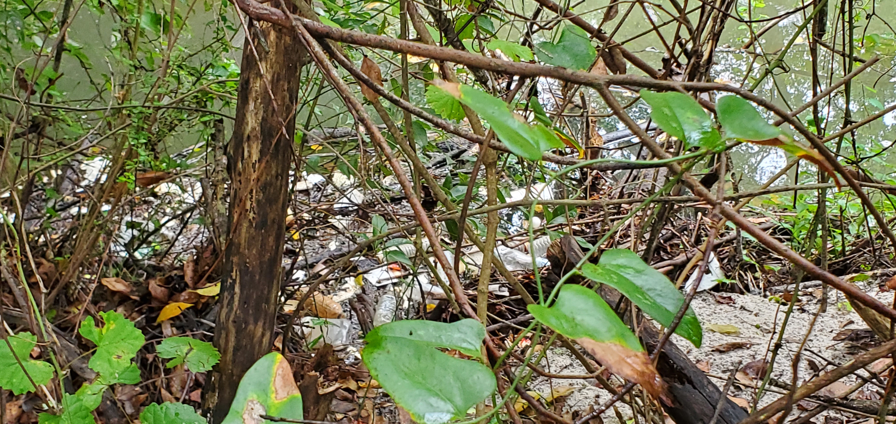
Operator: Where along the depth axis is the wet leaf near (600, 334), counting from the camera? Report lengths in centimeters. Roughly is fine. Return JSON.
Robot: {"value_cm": 41}
